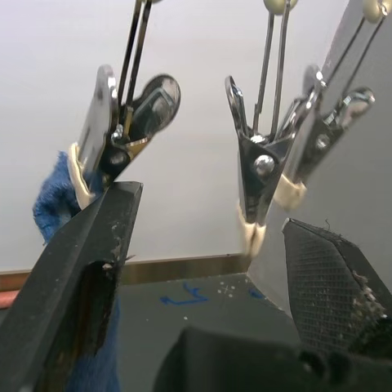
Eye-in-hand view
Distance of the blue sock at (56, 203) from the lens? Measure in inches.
4.4 in

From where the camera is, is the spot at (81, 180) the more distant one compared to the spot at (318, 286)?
yes

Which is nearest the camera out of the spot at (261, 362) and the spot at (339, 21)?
the spot at (261, 362)

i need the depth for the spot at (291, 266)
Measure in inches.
4.0 in

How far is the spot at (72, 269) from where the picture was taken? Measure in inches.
2.5 in

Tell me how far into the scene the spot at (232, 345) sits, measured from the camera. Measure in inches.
2.2 in

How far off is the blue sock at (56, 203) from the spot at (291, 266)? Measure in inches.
3.2 in

